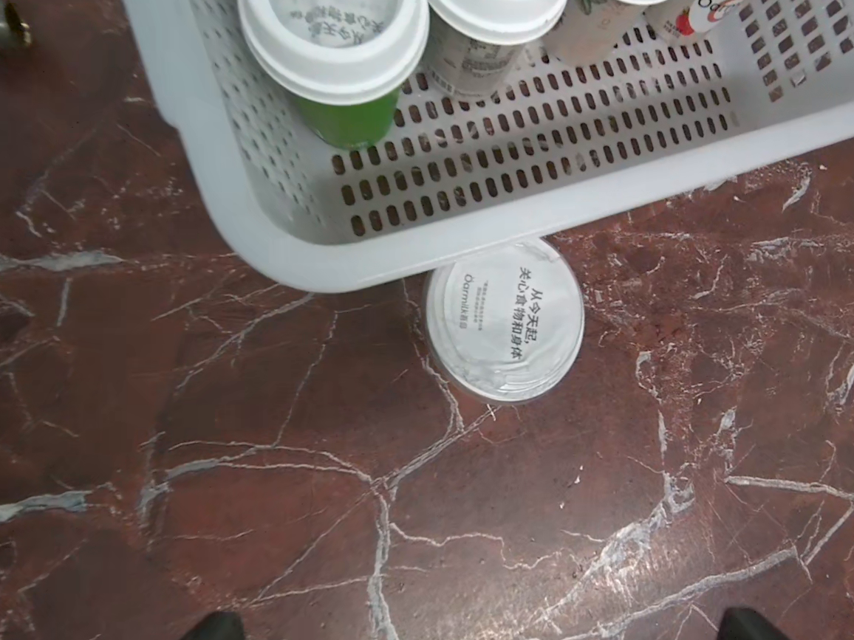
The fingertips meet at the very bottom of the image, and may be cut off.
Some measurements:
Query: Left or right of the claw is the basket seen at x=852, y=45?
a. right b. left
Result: a
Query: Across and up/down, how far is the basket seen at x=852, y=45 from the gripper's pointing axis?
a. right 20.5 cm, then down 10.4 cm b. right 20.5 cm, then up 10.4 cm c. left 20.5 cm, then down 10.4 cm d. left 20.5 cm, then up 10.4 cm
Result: b
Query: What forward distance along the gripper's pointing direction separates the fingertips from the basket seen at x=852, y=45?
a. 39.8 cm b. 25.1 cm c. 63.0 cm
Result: b
